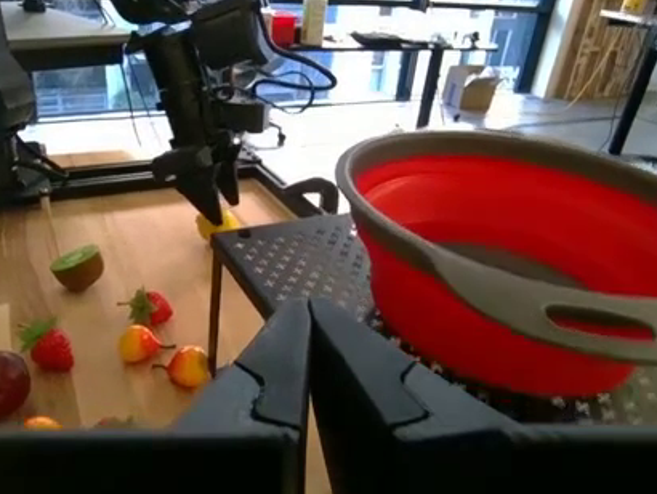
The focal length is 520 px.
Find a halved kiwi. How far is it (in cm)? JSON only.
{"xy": [79, 267], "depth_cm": 50.8}
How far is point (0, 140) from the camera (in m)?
0.651
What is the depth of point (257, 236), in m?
0.368
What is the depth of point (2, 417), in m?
0.375
